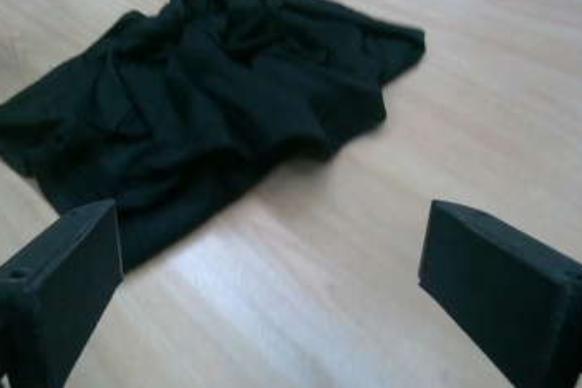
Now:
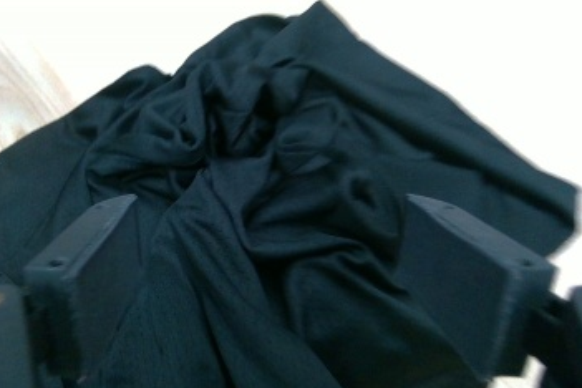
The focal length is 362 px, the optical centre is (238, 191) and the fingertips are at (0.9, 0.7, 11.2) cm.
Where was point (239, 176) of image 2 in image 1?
[211, 22]
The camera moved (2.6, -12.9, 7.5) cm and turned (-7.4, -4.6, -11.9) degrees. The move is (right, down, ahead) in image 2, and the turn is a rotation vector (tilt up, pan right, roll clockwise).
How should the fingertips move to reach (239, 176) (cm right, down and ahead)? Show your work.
Same point in image 1: (211, 22)
Lens distortion: small
With the camera's turn undone = (211, 22) rotated by (7.4, 4.6, 11.9) degrees = (282, -38)
Shift in y = -38 − 176 = -214 px
Pixels from centre = -38 − 191 = -229 px
Depth = (focal length × move down − pixels from centre × move ahead) / shift = (362 × (-12.9) − (-229) × 7.5) / (-214) = (-4669.8 − (-1717.5)) / (-214) = -2952.3 / (-214) = 13.8 cm
Right of the camera = (x − centre x) × depth / focal length = (239 − 238) × 13.8 / 362 = 0.0 cm
Down from the camera = (y − centre y) × depth / focal length = (176 − 191) × 13.8 / 362 = -0.6 cm
Offset = (right, down, depth) − fingertips = (0.0, -0.6, 13.8) − (0.9, 0.7, 11.2) = (-0.9, -1.3, 2.6) cm
Between the fingers? no
